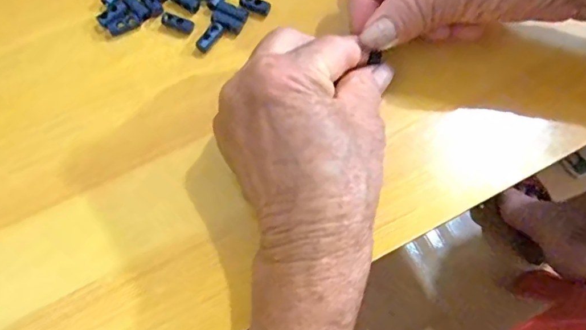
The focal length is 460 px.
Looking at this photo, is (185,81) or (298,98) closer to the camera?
(298,98)

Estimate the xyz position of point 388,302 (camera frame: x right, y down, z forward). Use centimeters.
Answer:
(14.6, 21.0, 69.8)

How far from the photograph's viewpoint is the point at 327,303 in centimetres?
17.4

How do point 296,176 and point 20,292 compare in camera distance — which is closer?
point 296,176

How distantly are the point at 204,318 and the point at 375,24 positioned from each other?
0.167 m

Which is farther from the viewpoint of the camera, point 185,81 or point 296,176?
point 185,81

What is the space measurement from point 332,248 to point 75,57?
7.49 inches

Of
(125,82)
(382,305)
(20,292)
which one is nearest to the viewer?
(20,292)

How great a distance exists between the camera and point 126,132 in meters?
0.247

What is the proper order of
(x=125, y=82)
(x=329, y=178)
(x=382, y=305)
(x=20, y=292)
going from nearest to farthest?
(x=329, y=178) < (x=20, y=292) < (x=125, y=82) < (x=382, y=305)

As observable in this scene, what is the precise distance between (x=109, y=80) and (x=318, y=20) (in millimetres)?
127

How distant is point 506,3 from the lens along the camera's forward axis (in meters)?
0.208

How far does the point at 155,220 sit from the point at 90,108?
0.075m

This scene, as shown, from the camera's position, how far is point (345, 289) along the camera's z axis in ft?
0.584

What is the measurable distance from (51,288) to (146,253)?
0.155 feet

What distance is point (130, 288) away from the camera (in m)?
0.224

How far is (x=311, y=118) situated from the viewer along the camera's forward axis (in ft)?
0.601

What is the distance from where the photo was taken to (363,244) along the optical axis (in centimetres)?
18.2

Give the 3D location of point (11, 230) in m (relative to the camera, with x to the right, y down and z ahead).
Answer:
(-0.141, 0.033, 0.228)

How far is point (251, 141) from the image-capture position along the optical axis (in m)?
0.193

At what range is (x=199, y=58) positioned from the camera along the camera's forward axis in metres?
0.263

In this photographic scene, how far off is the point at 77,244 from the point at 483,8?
0.743 ft

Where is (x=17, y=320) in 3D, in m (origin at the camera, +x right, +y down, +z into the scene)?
(-0.131, 0.074, 0.217)
